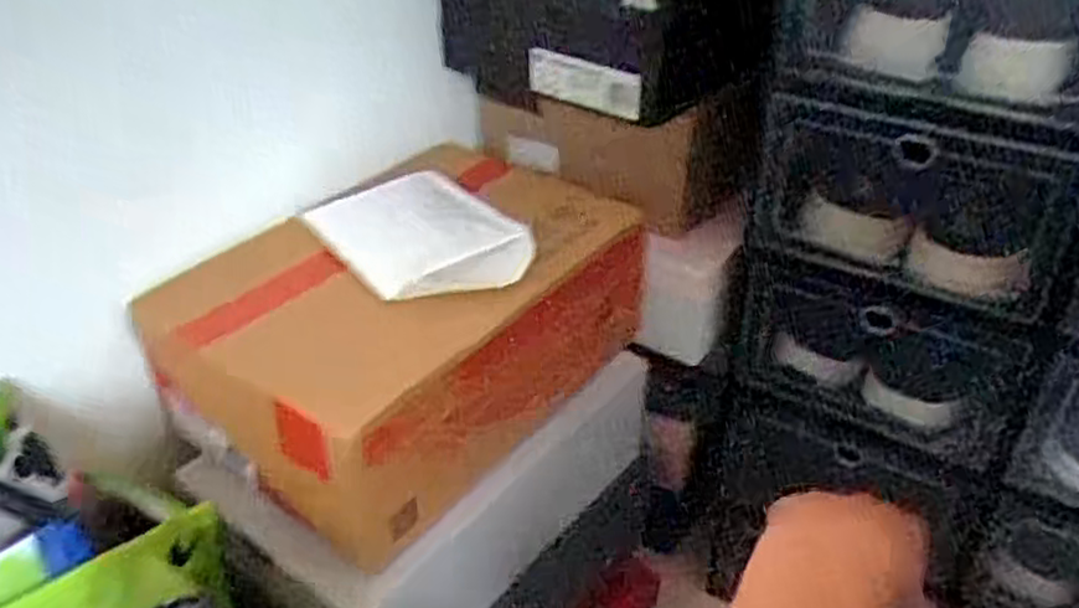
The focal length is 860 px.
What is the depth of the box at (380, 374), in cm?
66.4
